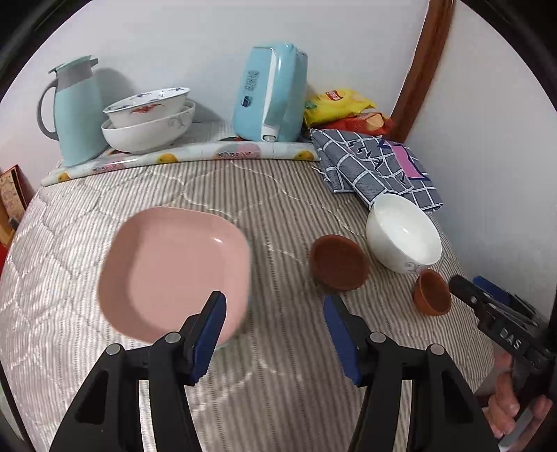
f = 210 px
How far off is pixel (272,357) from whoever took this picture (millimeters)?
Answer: 184 mm
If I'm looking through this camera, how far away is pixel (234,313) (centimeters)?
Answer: 17.8 cm
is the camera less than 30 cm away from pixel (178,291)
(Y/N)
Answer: Y
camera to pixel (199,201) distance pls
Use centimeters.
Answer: 28.7 cm
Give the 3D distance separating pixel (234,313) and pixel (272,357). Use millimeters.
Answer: 59 mm
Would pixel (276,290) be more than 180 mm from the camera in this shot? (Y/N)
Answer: Y
